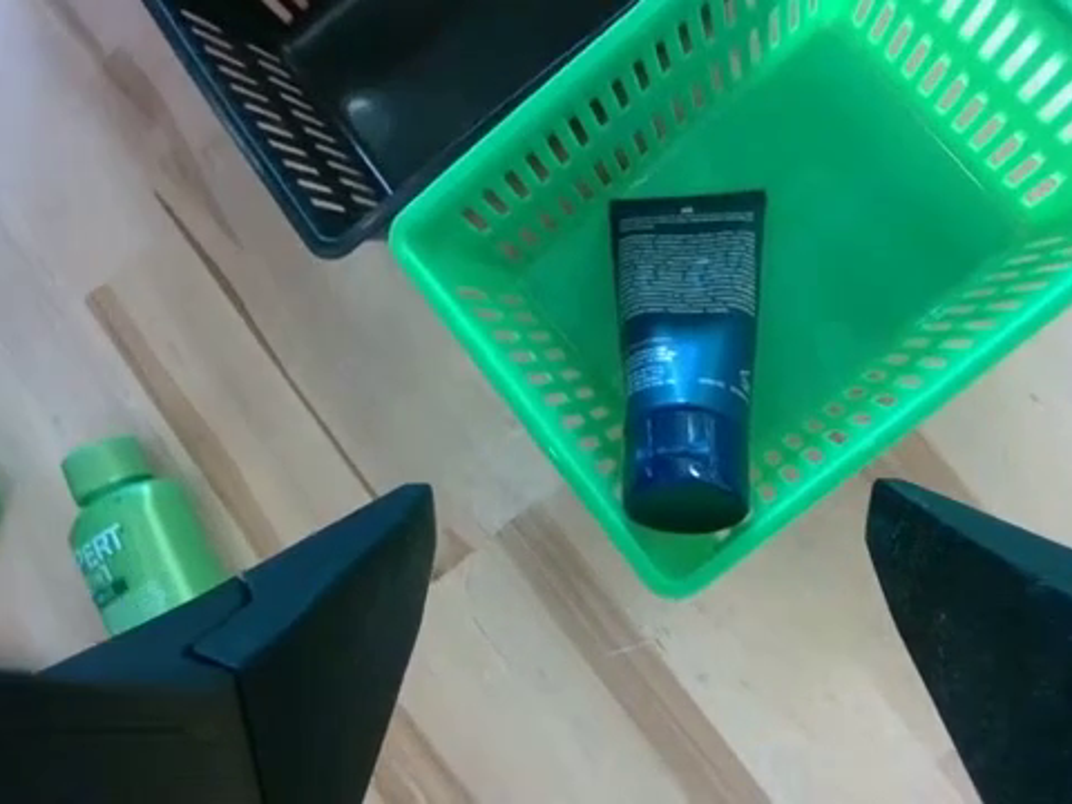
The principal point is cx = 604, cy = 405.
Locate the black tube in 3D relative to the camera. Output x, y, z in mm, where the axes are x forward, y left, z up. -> 172, -20, 11
